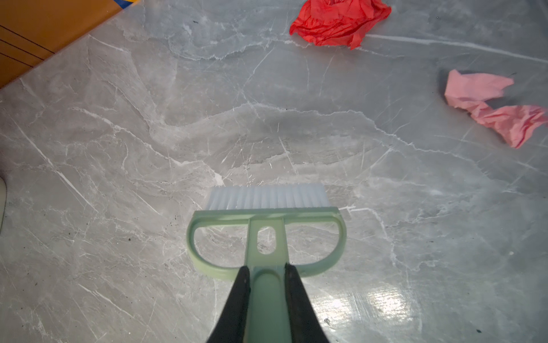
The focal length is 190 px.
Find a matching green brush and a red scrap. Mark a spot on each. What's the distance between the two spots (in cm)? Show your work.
Matching green brush: pixel (263, 313), depth ~ 6.6 cm
Red scrap: pixel (332, 22), depth ~ 22.4 cm
Gap in the image plane ~ 21.8 cm
Depth gap = 22.4 - 6.6 = 15.8 cm
Total distance = sqrt(gap in the image plane**2 + depth gap**2) = sqrt(21.8**2 + 15.8**2) = 26.9 cm
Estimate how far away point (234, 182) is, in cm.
26.1
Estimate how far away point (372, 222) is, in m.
0.212
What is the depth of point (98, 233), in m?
0.317
